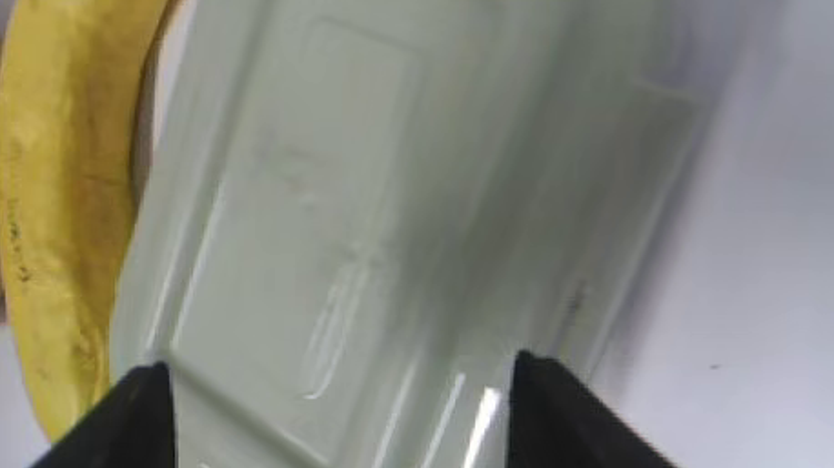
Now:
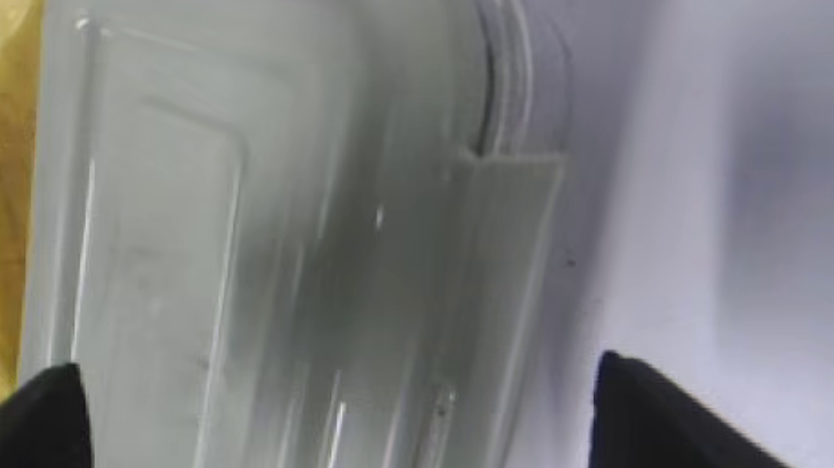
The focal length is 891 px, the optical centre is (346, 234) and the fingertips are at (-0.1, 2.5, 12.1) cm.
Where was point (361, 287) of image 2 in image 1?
[526, 194]
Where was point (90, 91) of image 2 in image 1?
[265, 6]
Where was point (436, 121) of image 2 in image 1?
[627, 56]
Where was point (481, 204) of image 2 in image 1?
[646, 129]
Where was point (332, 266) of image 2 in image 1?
[503, 174]
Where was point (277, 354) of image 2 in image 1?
[430, 248]
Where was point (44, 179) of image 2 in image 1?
[196, 84]
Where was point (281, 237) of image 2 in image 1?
[453, 146]
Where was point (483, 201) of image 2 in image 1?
[648, 126]
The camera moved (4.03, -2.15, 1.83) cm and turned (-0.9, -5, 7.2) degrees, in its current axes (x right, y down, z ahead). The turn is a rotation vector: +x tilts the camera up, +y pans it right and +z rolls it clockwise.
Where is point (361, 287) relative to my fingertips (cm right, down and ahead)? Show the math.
Same point in image 1: (526, 194)
Lens distortion: small
Without the rotation = (526, 194) rotated by (0.9, 5, -7.2) degrees = (601, 151)
Disparity in x = 601 - 361 = 240 px
Pixels from centre = 601 - 346 = 255 px
Depth = (focal length * move right - pixels from centre * move ahead) / disparity = (891 * 4.03 - 255 * 1.83) / 240 = (3590.73 - 466.65) / 240 = 3124.08 / 240 = 13.0 cm
Right of the camera = (x - centre x) * depth / focal length = (361 - 346) * 13.0 / 891 = 0.2 cm
Down from the camera = (y - centre y) * depth / focal length = (287 - 234) * 13.0 / 891 = 0.8 cm
Offset = (right, down, depth) - fingertips = (0.2, 0.8, 13.0) - (-0.1, 2.5, 12.1) = (0.3, -1.7, 0.9) cm
Would closing now pinch that exact spot? no
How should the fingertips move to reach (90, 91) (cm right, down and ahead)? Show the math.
Same point in image 1: (265, 6)
Lens distortion: small
Without the rotation = (265, 6) rotated by (0.9, 5, -7.2) degrees = (314, -1)
Disparity in x = 314 - 90 = 224 px
Pixels from centre = 314 - 346 = -32 px
Depth = (focal length * move right - pixels from centre * move ahead) / disparity = (891 * 4.03 - (-32) * 1.83) / 224 = (3590.73 - (-58.56)) / 224 = 3649.29 / 224 = 16.3 cm
Right of the camera = (x - centre x) * depth / focal length = (90 - 346) * 16.3 / 891 = -4.7 cm
Down from the camera = (y - centre y) * depth / focal length = (91 - 234) * 16.3 / 891 = -2.6 cm
Offset = (right, down, depth) - fingertips = (-4.7, -2.6, 16.3) - (-0.1, 2.5, 12.1) = (-4.6, -5.1, 4.2) cm
Would closing now pinch that exact spot? no
